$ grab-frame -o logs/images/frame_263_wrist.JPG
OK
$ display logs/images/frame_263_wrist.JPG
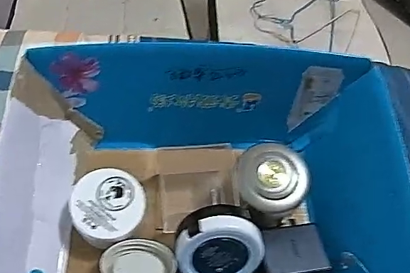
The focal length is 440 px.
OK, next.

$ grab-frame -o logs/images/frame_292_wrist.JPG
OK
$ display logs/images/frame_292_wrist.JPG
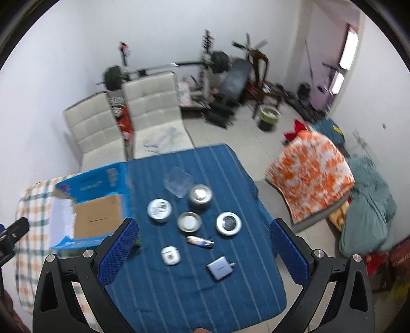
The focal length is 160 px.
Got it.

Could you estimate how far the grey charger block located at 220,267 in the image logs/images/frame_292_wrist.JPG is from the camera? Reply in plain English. 37.3 centimeters, roughly.
